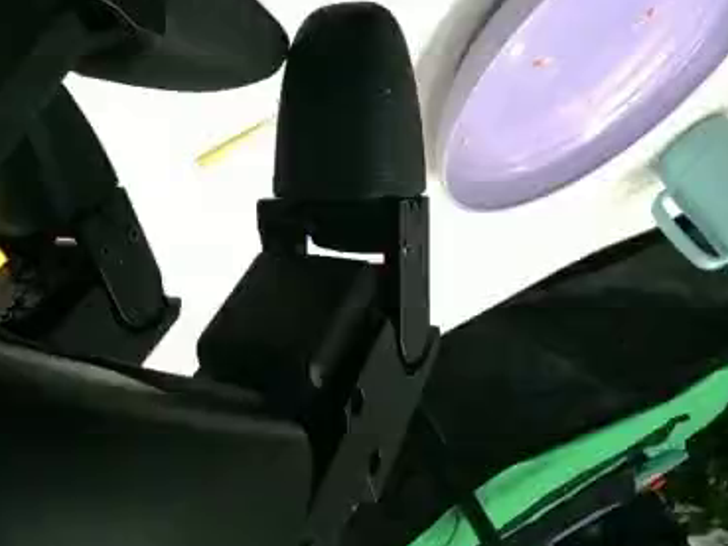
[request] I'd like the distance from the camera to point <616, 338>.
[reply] ~105.6 centimeters
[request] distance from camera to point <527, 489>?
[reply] ~105.8 centimeters
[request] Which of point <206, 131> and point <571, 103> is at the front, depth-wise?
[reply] point <206, 131>
